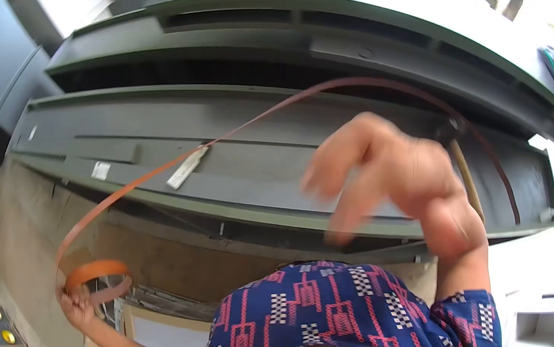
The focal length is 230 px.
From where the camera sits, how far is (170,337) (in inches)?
29.03

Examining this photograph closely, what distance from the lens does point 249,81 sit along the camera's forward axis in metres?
0.674

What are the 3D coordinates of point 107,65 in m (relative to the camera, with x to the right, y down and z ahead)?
(-0.822, -0.511, 0.820)

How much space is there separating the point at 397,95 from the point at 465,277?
0.378m

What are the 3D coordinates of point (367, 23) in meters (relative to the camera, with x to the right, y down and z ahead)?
(0.177, -0.288, 0.361)

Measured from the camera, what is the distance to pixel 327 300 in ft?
0.778

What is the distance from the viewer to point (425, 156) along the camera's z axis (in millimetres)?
106

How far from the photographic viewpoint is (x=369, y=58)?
0.372 meters

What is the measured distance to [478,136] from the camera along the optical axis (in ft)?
1.415

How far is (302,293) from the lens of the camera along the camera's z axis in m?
0.261

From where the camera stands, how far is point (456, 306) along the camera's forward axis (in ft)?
0.538

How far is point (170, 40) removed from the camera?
1.875 ft

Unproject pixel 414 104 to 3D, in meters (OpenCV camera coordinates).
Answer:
(0.305, -0.148, 0.436)
